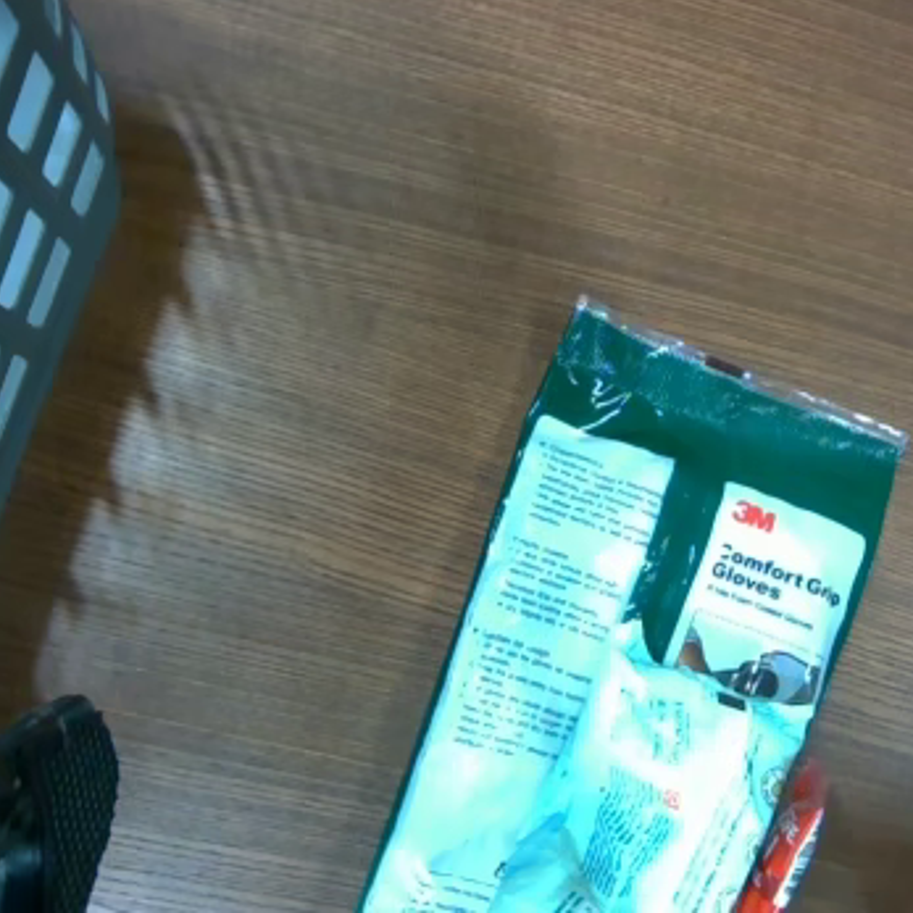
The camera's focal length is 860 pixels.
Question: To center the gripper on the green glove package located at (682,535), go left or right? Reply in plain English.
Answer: I'd say right.

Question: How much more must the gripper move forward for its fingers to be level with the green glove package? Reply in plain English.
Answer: Roughly 18.4 centimeters ahead of the tips.

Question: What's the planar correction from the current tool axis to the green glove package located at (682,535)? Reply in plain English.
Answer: It's 4.3 centimeters to the right and 8.9 centimeters down.

